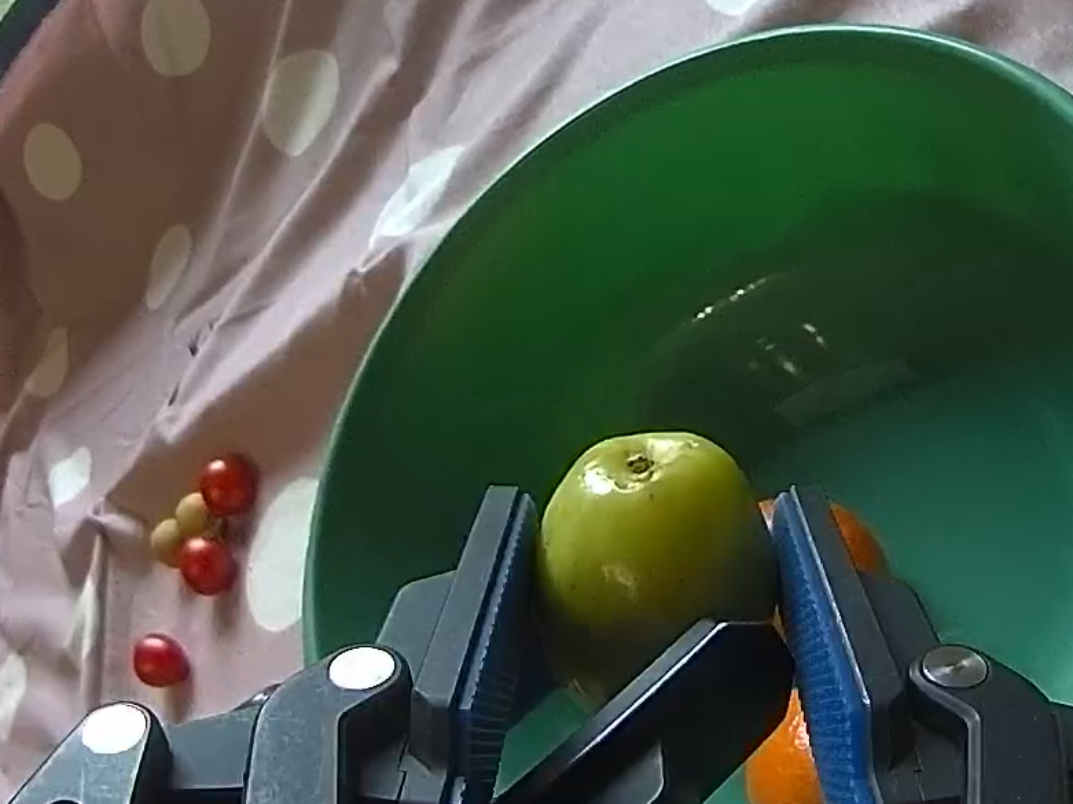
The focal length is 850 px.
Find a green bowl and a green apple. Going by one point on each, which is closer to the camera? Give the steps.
Green bowl: pixel (857, 257), depth ≈ 23.4 cm
Green apple: pixel (651, 529), depth ≈ 10.7 cm
Depths: 10.7 < 23.4
Closer: green apple
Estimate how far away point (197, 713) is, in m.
0.33
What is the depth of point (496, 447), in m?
0.25
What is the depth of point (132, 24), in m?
0.55
